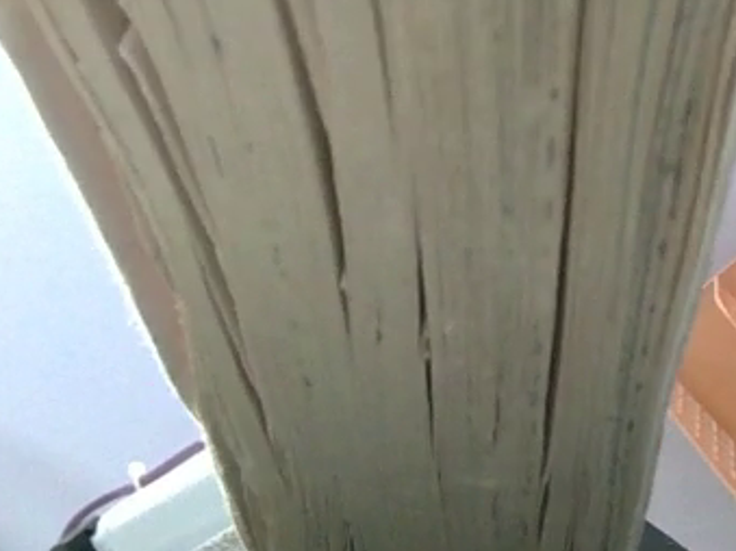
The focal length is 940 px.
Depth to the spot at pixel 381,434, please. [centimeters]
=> 7.3 centimeters
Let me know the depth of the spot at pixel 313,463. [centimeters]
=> 7.5 centimeters
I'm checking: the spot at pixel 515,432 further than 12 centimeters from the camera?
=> no
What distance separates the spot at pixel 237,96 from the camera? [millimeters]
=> 63 millimeters
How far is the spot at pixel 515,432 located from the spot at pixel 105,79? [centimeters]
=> 3.8 centimeters
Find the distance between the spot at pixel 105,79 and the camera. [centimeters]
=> 6.4 centimeters
